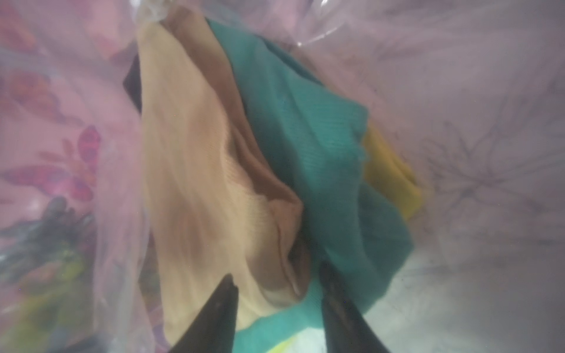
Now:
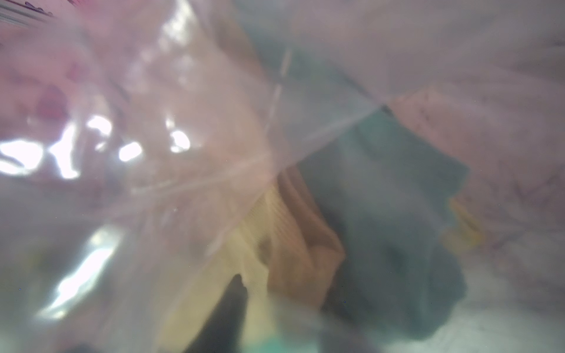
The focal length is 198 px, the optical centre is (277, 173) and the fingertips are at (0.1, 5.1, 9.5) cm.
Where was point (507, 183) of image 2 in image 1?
[453, 141]
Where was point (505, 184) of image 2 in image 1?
[452, 142]
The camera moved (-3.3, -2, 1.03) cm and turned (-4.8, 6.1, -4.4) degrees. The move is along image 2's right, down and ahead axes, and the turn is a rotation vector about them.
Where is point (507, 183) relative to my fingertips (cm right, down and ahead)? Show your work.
Same point in image 1: (453, 141)
Lens distortion: small
With the camera's turn undone = (453, 141) rotated by (4.8, -6.1, 4.4) degrees = (423, 139)
Shift in x = 423 - 507 = -84 px
Pixels from centre = 423 - 277 = 146 px
Depth = (focal length × move right - pixels from centre × move ahead) / shift = (198 × (-3.3) - 146 × 1.03) / (-84) = (-653.4 - 150.38) / (-84) = -803.78 / (-84) = 9.6 cm
Right of the camera = (x - centre x) × depth / focal length = (507 - 277) × 9.6 / 198 = 11.2 cm
Down from the camera = (y - centre y) × depth / focal length = (183 - 173) × 9.6 / 198 = 0.5 cm
From the fingertips = (right, down, depth) - fingertips = (11.2, 0.5, 9.6) - (0.1, 5.1, 9.5) = (11.1, -4.6, 0.1) cm
Is that point where the fingertips would close? no
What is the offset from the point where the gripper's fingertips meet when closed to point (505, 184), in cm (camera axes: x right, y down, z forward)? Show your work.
Same point in image 1: (452, 142)
Lens distortion: small
With the camera's turn undone = (452, 142) rotated by (4.8, -6.1, 4.4) degrees = (422, 140)
Shift in x = 422 - 505 = -83 px
Pixels from centre = 422 - 277 = 145 px
Depth = (focal length × move right - pixels from centre × move ahead) / shift = (198 × (-3.3) - 145 × 1.03) / (-83) = (-653.4 - 149.35) / (-83) = -802.75 / (-83) = 9.7 cm
Right of the camera = (x - centre x) × depth / focal length = (505 - 277) × 9.7 / 198 = 11.2 cm
Down from the camera = (y - centre y) × depth / focal length = (184 - 173) × 9.7 / 198 = 0.5 cm
From the fingertips = (right, down, depth) - fingertips = (11.2, 0.5, 9.7) - (0.1, 5.1, 9.5) = (11.1, -4.6, 0.2) cm
Is that point where the fingertips would close? no
